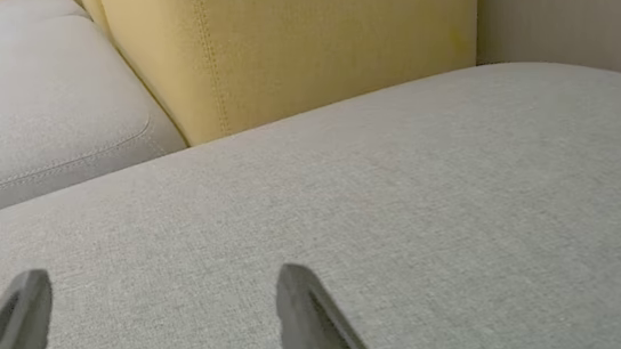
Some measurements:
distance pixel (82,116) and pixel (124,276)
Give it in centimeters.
About 42.3 cm
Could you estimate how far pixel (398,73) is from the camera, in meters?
About 0.624 m
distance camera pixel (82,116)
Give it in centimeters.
About 64.0 cm
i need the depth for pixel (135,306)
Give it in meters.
About 0.252 m
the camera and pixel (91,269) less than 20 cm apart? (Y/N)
N
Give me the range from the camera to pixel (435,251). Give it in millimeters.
About 272 mm
